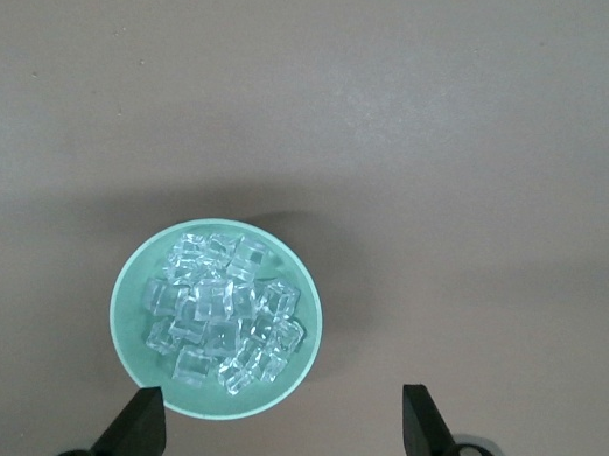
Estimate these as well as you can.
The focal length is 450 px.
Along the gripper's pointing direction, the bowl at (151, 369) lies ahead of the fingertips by 14.2 centimeters.
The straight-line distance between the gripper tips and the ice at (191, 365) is 17.4 centimeters.
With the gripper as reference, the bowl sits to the left.
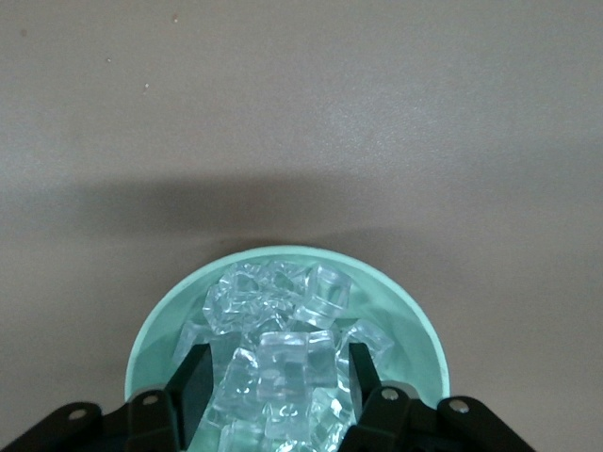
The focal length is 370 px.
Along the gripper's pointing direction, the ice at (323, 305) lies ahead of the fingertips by 1.8 centimeters.
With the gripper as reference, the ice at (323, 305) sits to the right.
